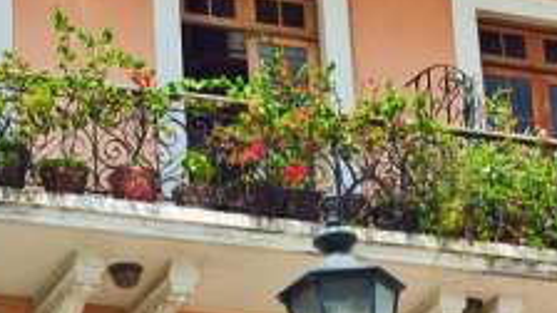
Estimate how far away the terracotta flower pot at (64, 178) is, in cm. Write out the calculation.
Opposite edges: (39, 176), (89, 176)
True size ≈ 28.7 cm
Size in the image = 89 - 39 = 50 px
Focal length ≈ 2590 px
Depth = focal length * true size / size in the image = 2590 * 28.7 / 50 = 1486.7 cm
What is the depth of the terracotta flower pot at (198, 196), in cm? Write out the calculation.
Opposite edges: (174, 193), (217, 197)
True size ≈ 25.5 cm
Size in the image = sqrt((217 - 174)^2 + (197 - 193)^2) = 43 px
Depth = focal length * true size / size in the image = 2590 * 25.5 / 43 = 1535.9 cm
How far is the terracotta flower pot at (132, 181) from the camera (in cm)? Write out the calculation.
Opposite edges: (108, 183), (156, 183)
True size ≈ 28.4 cm
Size in the image = 156 - 108 = 48 px
Depth = focal length * true size / size in the image = 2590 * 28.4 / 48 = 1532.4 cm
